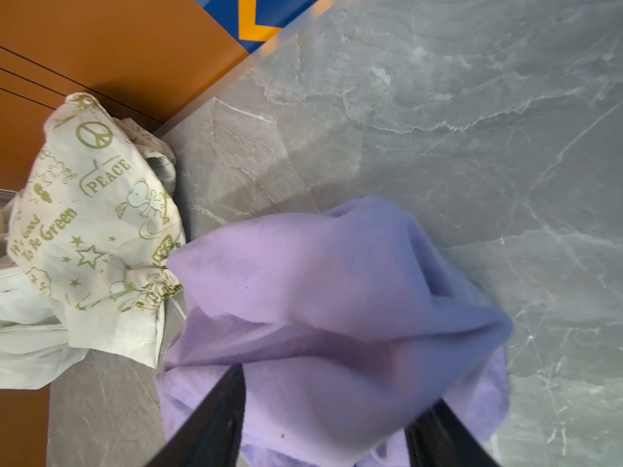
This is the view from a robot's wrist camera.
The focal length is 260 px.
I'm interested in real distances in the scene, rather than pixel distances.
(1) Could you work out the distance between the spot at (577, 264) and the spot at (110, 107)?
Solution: Around 21.8in, point to point.
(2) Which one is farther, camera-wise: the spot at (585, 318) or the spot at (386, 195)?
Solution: The spot at (386, 195) sits farther back.
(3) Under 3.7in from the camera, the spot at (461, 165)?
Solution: No.
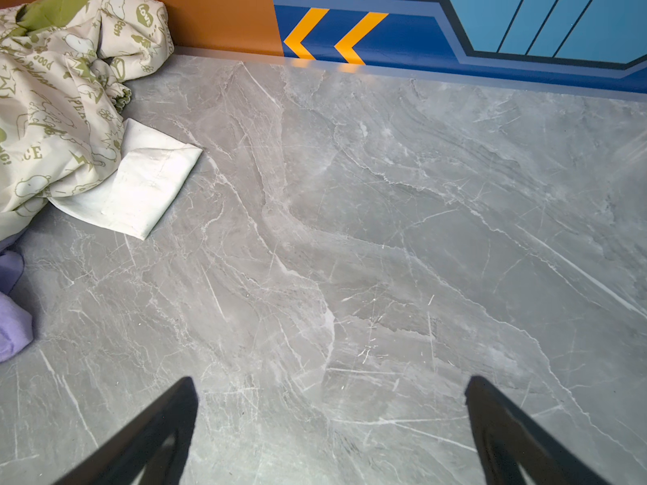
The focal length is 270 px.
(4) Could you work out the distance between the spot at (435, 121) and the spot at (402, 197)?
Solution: Around 4.7in, point to point.
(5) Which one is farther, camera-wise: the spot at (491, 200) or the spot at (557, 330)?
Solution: The spot at (491, 200) sits farther back.
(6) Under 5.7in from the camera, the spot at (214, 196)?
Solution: No.
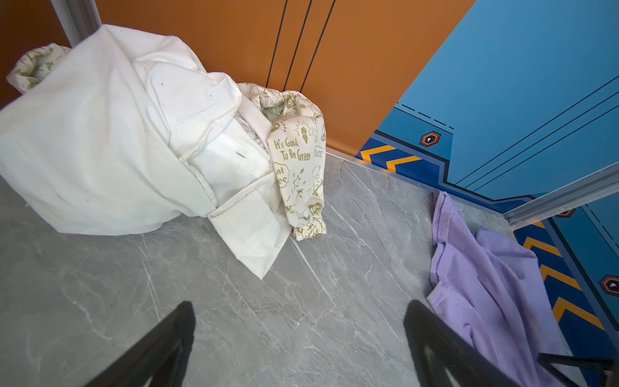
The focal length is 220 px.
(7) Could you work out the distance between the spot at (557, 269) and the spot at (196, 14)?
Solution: Around 41.6in, point to point.
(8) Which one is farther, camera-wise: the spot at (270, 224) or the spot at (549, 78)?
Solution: The spot at (549, 78) sits farther back.
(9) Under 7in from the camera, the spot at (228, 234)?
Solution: No.
